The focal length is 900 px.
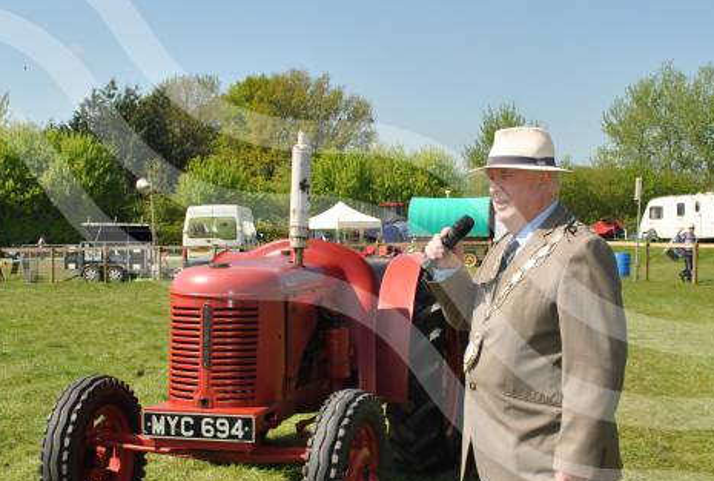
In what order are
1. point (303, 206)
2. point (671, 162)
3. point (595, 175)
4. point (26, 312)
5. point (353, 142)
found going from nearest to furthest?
point (303, 206)
point (353, 142)
point (26, 312)
point (595, 175)
point (671, 162)

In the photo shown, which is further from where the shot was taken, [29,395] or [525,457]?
[29,395]

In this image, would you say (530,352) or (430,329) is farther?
(430,329)

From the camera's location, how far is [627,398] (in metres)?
8.21

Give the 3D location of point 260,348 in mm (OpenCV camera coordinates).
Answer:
(-506, 564, 4744)

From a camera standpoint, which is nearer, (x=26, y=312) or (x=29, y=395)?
(x=29, y=395)

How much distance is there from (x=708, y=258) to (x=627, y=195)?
17747 millimetres

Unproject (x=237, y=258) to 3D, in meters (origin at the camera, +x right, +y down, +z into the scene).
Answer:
(-0.72, 0.11, 5.48)

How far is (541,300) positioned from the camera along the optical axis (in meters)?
2.50

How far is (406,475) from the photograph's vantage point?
5.86m

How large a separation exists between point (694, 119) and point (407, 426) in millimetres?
65939

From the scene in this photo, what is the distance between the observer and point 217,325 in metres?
4.70

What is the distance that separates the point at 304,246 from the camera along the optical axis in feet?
17.2

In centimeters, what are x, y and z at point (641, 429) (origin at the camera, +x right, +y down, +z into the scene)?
(228, 152, 712)

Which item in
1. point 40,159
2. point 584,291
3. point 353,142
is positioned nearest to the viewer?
point 584,291

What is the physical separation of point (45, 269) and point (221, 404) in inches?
1016

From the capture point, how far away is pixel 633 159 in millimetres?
65360

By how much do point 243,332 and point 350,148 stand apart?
13.6ft

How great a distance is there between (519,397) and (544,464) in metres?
0.20

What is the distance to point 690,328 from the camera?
43.3ft

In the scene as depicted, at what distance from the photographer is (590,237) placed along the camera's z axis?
2.50 metres

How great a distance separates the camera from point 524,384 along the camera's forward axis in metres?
2.52

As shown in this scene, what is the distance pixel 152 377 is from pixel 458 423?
470 centimetres
